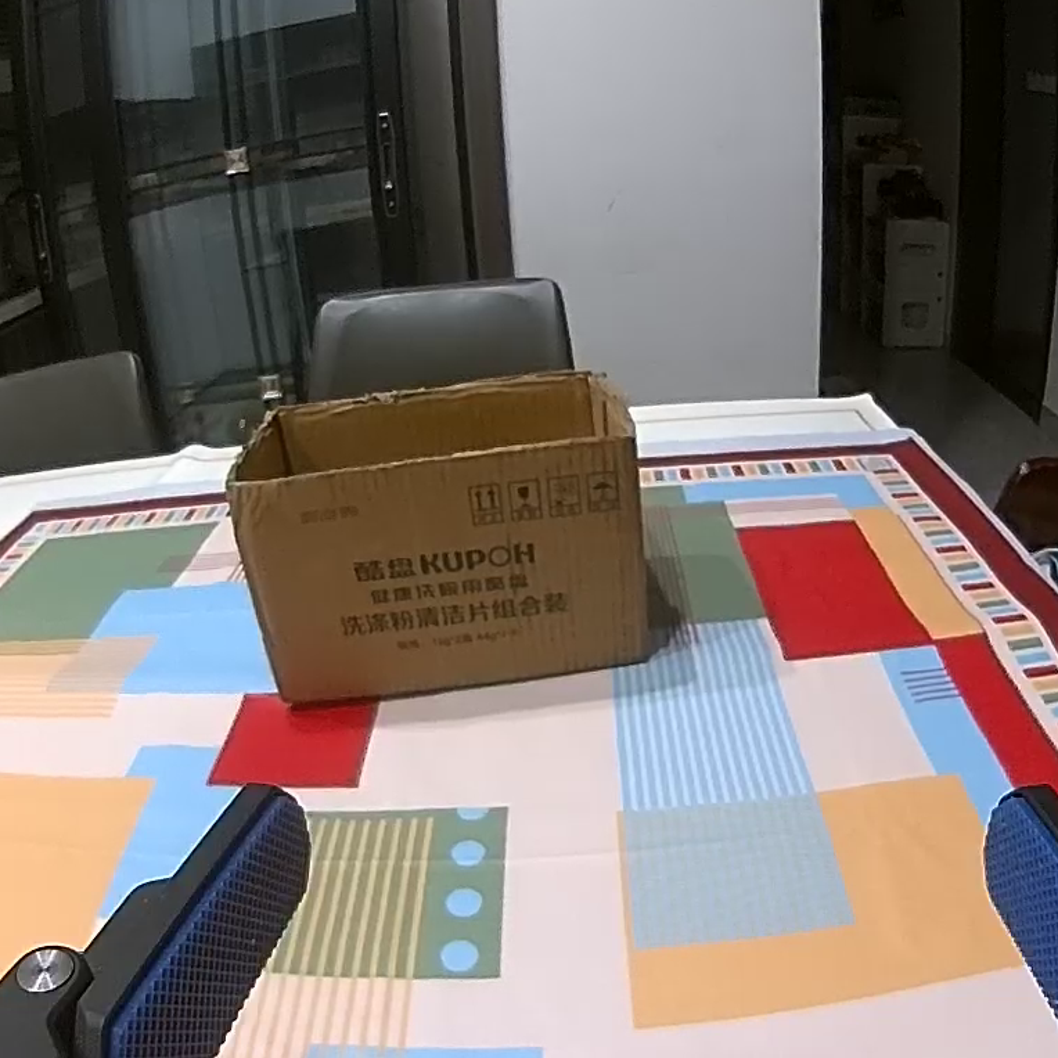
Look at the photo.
Question: Edge to edge, how wide is the cardboard box @ (445, 538), in mm?
Answer: 228mm.

